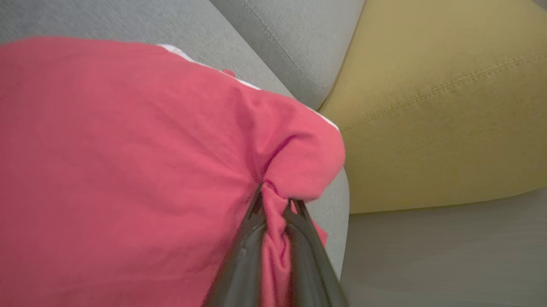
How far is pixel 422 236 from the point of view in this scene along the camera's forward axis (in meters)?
0.460

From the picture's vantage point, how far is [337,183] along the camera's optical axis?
13.01 inches

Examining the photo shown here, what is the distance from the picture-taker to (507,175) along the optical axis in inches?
13.41

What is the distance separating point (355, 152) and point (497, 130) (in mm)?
211

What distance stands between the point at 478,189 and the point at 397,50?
0.311m

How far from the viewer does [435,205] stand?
0.456 meters

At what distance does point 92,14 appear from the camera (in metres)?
0.135

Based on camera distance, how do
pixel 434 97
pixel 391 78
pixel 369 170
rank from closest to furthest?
1. pixel 434 97
2. pixel 391 78
3. pixel 369 170

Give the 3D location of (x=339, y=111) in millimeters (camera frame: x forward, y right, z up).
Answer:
(436, 135, 123)

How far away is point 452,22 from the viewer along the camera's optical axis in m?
0.350

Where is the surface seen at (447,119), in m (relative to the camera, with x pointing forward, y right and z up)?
(0.314, 0.264, 0.078)

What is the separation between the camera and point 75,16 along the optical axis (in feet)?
0.419

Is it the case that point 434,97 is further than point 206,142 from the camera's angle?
Yes

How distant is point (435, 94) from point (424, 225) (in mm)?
305

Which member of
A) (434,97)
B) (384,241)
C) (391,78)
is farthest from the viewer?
(384,241)

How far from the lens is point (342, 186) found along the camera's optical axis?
0.339 metres

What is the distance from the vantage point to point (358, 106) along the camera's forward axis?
0.402 metres

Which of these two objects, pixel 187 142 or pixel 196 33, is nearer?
pixel 187 142

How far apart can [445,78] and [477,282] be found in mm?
362

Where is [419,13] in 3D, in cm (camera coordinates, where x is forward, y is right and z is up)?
(46.7, 33.5, 36.5)

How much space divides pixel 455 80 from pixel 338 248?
292 millimetres

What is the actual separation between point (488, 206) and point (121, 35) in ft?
2.028

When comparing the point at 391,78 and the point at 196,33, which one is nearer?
the point at 196,33
